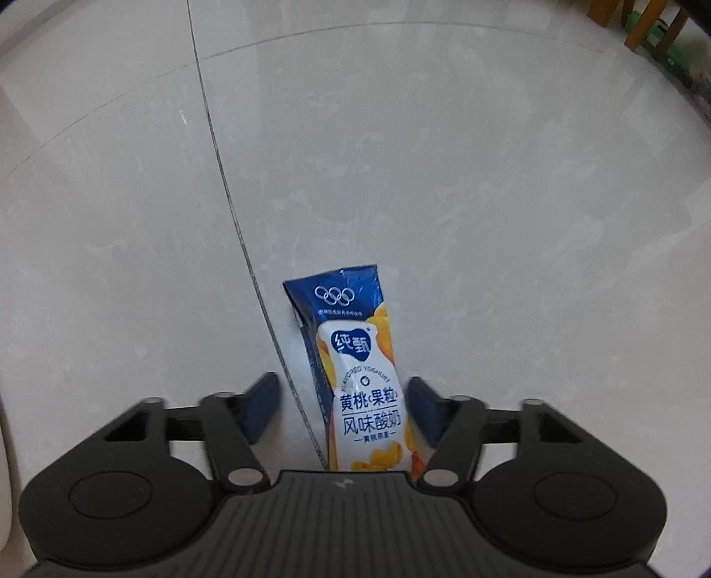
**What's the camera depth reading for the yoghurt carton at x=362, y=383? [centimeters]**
12 cm

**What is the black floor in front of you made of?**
The floor is pale grey, not black.

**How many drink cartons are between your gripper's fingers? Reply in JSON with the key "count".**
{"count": 1}

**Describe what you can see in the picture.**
A blue, white and orange carton of peach-flavoured yoghurt with Chinese writing is on a shiny pale floor, between the two sides of a black gripper.

